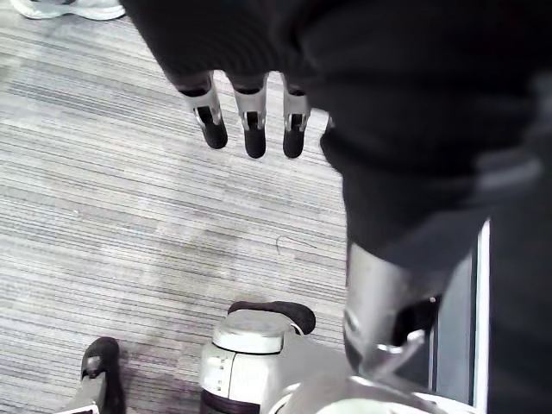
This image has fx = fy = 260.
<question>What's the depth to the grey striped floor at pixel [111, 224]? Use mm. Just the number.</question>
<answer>541</answer>
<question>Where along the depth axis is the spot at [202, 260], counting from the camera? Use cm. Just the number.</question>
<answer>55.5</answer>
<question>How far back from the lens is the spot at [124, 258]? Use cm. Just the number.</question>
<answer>53.0</answer>
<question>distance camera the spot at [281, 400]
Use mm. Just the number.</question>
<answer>196</answer>
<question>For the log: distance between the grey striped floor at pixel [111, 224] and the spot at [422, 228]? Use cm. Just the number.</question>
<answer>61.5</answer>
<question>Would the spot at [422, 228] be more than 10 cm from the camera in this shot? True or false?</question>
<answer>False</answer>
